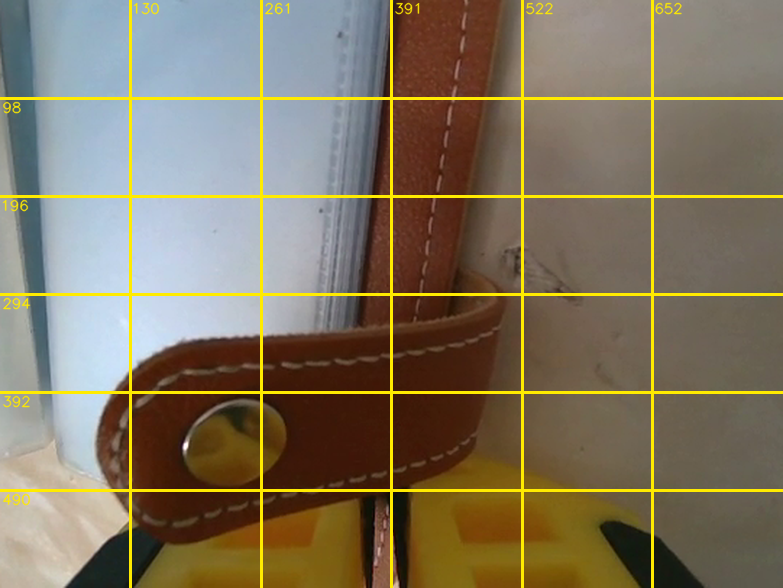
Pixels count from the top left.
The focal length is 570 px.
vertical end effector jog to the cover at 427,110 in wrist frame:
Up 6 cm
